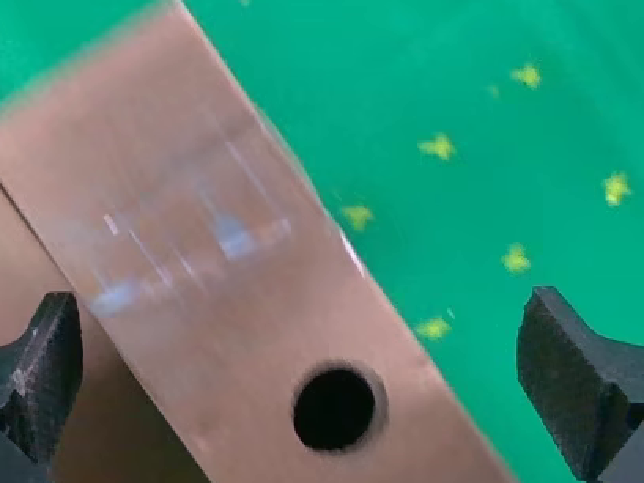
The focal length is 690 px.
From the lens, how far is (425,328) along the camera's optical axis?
15.56 inches

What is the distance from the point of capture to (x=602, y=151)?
410mm

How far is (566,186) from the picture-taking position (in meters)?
0.407

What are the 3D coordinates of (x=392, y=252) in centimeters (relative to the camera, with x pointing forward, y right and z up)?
(39.3, 3.9, -0.7)

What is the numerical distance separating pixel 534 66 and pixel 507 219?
0.087 metres

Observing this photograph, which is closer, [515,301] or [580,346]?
[580,346]

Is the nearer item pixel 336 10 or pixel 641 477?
pixel 641 477

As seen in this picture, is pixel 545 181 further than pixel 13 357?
Yes

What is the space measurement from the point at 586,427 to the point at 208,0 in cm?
31.8

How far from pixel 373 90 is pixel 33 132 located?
268 millimetres

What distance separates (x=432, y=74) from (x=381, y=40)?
3.4cm

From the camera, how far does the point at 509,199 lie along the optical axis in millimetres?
402

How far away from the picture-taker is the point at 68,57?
1.202 ft

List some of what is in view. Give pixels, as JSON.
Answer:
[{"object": "box", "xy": [218, 283]}]

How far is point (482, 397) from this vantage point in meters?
0.399

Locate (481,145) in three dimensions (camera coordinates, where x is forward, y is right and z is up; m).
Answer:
(0.400, 0.088, 0.054)

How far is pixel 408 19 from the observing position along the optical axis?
0.393m

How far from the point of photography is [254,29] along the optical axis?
380 millimetres
